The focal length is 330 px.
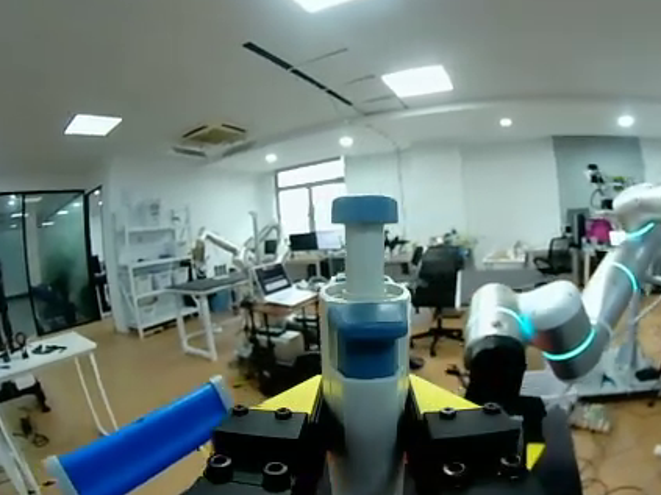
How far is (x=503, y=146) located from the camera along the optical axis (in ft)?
14.911

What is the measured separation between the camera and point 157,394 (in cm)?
232.7

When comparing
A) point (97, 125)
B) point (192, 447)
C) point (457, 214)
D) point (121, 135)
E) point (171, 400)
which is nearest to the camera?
point (192, 447)

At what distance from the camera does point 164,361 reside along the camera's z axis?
3066 mm

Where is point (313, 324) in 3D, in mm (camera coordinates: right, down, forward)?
(-158, 678, 2896)

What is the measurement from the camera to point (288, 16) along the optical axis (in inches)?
70.74

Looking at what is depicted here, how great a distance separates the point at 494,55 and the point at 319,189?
4127 millimetres

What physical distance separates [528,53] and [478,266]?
337.3 centimetres

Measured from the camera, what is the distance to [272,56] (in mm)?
2328

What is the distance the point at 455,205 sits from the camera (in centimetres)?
494.3

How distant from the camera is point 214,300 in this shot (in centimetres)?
500.4

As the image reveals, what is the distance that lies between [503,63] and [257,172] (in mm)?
4976

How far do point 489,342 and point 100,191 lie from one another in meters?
5.544

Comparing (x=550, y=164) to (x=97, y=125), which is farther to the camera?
(x=550, y=164)

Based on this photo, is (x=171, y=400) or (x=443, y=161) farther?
(x=443, y=161)

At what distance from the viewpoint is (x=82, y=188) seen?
15.094 feet

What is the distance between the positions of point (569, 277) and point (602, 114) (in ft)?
7.699

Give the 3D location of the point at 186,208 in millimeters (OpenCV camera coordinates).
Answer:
(-2305, -625, 4941)

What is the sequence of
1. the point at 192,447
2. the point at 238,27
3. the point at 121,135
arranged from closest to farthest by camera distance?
the point at 192,447
the point at 238,27
the point at 121,135

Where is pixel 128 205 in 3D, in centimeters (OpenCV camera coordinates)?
(-291.8, -61.4, 412.8)

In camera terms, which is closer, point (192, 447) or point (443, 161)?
point (192, 447)

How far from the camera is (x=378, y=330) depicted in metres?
0.076

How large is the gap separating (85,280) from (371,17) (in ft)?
18.943
